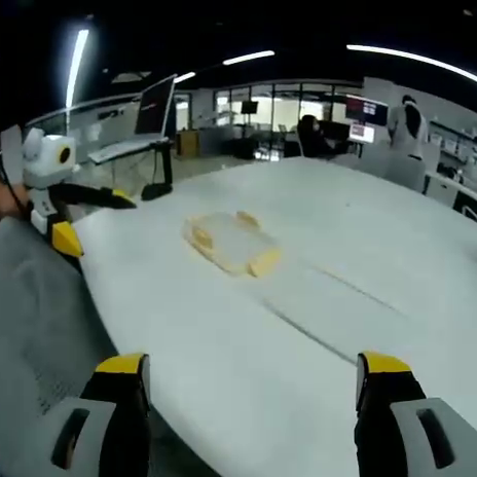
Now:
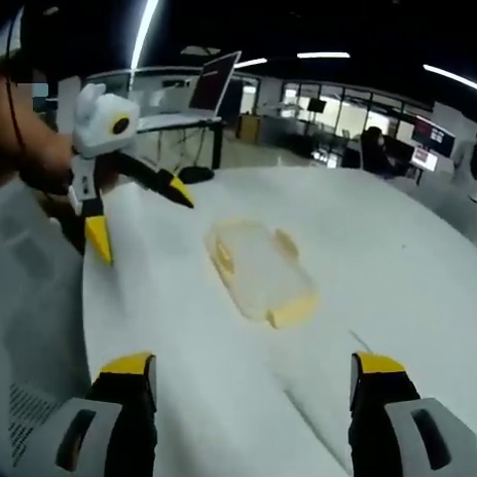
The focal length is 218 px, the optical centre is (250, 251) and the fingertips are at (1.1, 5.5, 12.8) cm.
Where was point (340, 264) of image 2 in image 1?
[296, 226]
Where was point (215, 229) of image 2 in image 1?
[189, 223]
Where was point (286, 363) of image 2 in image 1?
[271, 297]
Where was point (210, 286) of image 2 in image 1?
[193, 262]
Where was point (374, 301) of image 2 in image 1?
[333, 246]
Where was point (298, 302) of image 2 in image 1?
[268, 256]
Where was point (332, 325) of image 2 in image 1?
[301, 266]
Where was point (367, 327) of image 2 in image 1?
[332, 264]
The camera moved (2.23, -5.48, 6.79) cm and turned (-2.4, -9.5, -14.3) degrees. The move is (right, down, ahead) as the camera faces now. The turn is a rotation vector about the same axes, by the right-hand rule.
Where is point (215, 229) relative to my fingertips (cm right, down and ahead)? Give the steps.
Match in image 1: (189, 223)
Lens distortion: small
Corrected for the turn = (189, 223) rotated by (2.4, 9.5, 14.3) degrees = (236, 205)
Disparity in y = 205 - 229 = -24 px
Pixels from centre = 205 - 251 = -46 px
Depth = (focal length × move down - pixels from centre × move ahead) / disparity = (218 × (-5.48) - (-46) × 6.79) / (-24) = (-1194.64 - (-312.34)) / (-24) = -882.3 / (-24) = 36.8 cm
Right of the camera = (x - centre x) × depth / focal length = (215 - 250) × 36.8 / 218 = -5.9 cm
Down from the camera = (y - centre y) × depth / focal length = (229 - 251) × 36.8 / 218 = -3.7 cm
Offset = (right, down, depth) - fingertips = (-5.9, -3.7, 36.8) - (1.1, 5.5, 12.8) = (-7.0, -9.2, 24.0) cm
Between the fingers? no
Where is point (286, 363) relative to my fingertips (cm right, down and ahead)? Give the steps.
Match in image 1: (271, 297)
Lens distortion: too large to triangulate
Estimated depth ≈ 19.5 cm
Right of the camera ≈ 3.5 cm
Down from the camera ≈ 11.2 cm
Offset = (right, down, depth) - fingertips = (3.5, 11.2, 19.5) - (1.1, 5.5, 12.8) = (2.4, 5.7, 6.7) cm
Between the fingers? no
